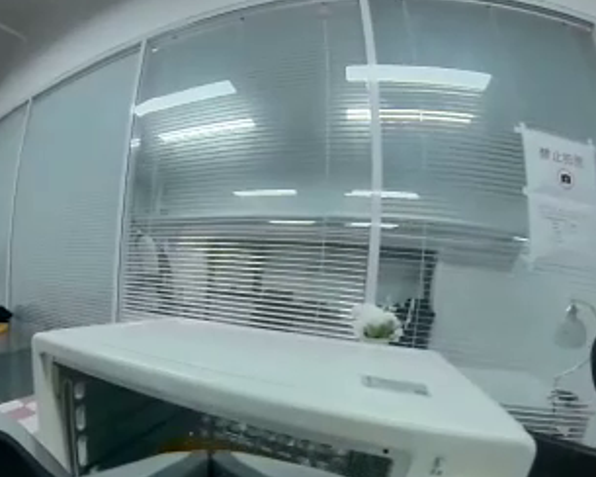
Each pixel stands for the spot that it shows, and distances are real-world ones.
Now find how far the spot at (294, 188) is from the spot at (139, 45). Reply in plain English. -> Straight-line distance, the spot at (139, 45) to the spot at (294, 188): 126.3 cm.
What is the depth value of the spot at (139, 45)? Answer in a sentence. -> The depth of the spot at (139, 45) is 142.1 cm.
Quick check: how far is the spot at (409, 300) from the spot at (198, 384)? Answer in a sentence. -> The 3D distance between the spot at (409, 300) and the spot at (198, 384) comes to 93.6 cm.
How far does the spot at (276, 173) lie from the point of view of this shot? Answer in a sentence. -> Along the camera's viewing axis, the spot at (276, 173) is 114.2 cm out.
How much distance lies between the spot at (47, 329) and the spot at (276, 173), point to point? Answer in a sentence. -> Going straight from the spot at (47, 329) to the spot at (276, 173) covers 153.9 cm.
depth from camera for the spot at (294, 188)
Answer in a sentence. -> Seen from the camera, the spot at (294, 188) lies at a depth of 111.8 cm.
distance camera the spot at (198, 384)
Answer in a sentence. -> The estimated depth of the spot at (198, 384) from the camera is 17.1 cm.
